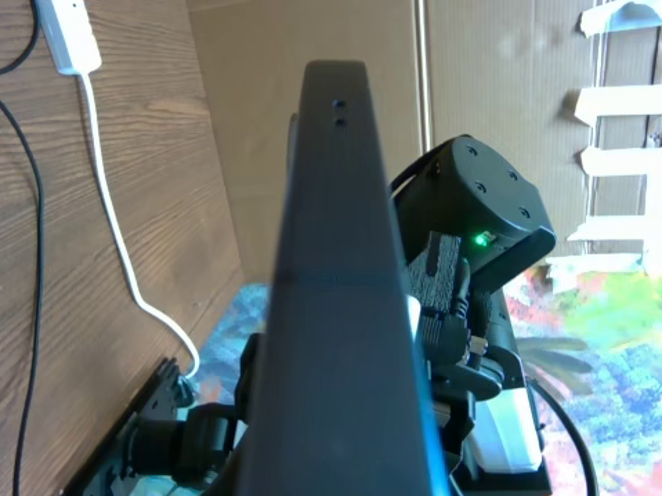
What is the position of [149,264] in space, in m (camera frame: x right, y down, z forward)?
(-0.270, 0.025, 0.652)

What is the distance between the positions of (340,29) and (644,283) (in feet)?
2.70

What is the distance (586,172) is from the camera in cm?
91.5

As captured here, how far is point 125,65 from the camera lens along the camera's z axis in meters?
0.63

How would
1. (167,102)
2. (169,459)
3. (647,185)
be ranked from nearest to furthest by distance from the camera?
1. (169,459)
2. (167,102)
3. (647,185)

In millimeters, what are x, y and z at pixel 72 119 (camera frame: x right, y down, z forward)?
(-306, -152, 509)

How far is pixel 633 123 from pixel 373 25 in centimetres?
52.0

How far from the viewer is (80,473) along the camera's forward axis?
1.528 ft

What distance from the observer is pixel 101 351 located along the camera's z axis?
0.53 metres

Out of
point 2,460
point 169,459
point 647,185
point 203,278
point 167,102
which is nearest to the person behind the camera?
point 2,460

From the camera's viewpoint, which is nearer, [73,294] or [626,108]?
[73,294]

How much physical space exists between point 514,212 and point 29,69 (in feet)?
1.64

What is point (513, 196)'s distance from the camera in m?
0.21

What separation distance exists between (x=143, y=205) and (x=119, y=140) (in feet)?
0.32

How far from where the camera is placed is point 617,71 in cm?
84.7

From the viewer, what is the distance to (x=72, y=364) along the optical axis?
477mm

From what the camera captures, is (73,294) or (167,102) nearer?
(73,294)

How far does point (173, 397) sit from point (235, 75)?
628 mm

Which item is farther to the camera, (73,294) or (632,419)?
(632,419)

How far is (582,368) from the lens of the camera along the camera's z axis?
1.08m

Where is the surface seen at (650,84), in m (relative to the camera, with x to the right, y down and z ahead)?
(0.577, -0.296, 0.851)

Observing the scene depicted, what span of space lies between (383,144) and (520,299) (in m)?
0.47

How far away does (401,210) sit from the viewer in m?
0.22
